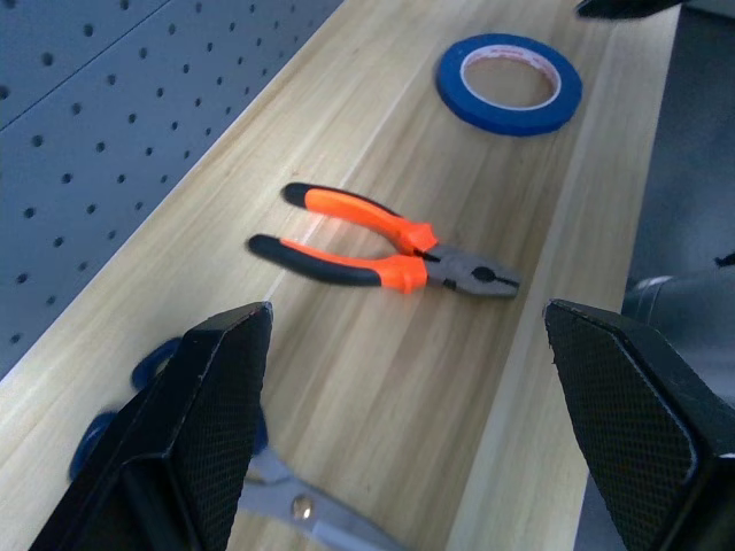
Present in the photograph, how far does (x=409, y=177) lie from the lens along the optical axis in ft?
1.043

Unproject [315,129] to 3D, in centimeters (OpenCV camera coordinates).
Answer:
(-3.7, -10.9, 33.6)

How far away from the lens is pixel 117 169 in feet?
0.822

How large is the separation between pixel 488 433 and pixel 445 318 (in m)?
0.067

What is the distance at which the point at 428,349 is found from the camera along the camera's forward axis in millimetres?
258

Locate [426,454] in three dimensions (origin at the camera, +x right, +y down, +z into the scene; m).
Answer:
(0.031, 0.092, 0.231)

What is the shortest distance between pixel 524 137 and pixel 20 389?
361 mm

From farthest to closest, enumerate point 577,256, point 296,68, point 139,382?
point 296,68 > point 577,256 > point 139,382

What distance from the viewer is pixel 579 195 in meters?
0.319

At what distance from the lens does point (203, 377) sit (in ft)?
0.223

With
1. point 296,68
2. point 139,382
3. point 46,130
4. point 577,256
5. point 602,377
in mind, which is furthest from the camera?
point 296,68

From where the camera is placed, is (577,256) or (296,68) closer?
(577,256)

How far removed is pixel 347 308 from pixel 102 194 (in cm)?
15.0

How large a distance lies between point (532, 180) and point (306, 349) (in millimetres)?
200

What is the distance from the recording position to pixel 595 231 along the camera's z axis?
11.97 inches

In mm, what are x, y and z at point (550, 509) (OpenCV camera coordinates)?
(91, 116, 220)

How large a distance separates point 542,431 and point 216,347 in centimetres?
21.5

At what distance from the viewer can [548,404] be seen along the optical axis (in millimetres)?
246

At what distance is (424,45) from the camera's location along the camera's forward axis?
39.2 cm

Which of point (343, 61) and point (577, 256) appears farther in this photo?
point (343, 61)

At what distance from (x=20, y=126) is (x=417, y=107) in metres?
0.257

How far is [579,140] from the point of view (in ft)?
1.134

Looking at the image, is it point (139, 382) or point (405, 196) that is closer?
point (139, 382)
